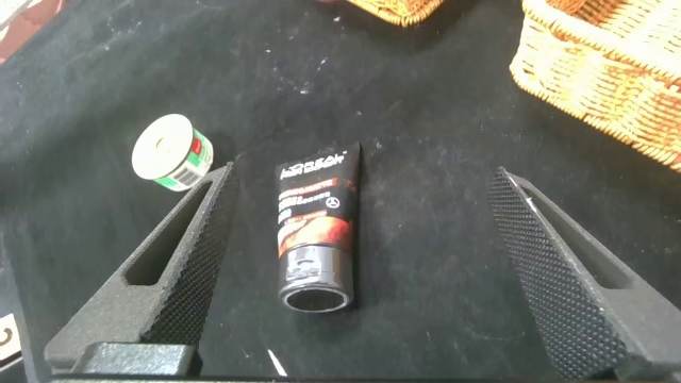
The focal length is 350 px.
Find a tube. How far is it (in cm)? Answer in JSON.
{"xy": [317, 179], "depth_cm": 26.2}
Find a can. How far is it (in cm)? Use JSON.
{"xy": [173, 149], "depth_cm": 30.8}
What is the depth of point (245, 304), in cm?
26.6
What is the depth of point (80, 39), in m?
0.518
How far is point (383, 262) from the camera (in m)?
0.244
